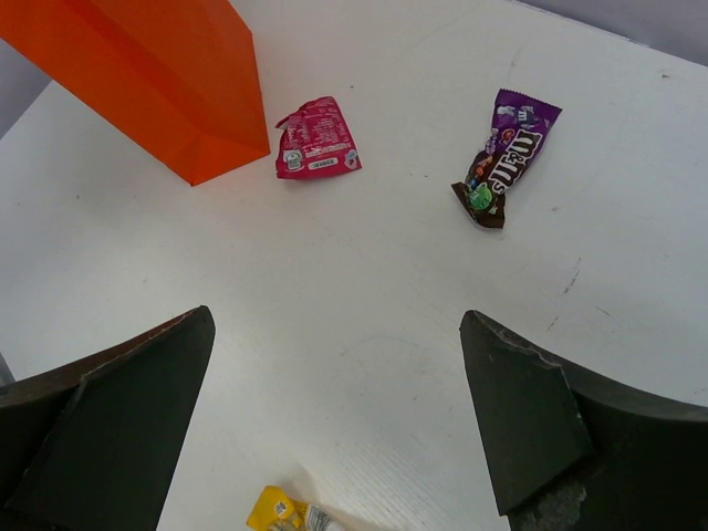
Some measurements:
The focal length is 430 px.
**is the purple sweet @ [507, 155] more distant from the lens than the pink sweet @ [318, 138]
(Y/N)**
N.

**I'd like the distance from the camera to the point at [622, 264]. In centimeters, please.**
35.0 centimeters.

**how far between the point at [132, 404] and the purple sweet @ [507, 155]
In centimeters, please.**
37.2 centimeters.

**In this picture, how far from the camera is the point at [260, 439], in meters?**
0.404 meters.

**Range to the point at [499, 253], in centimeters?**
38.5 centimeters.

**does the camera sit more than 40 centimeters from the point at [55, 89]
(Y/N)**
Y.

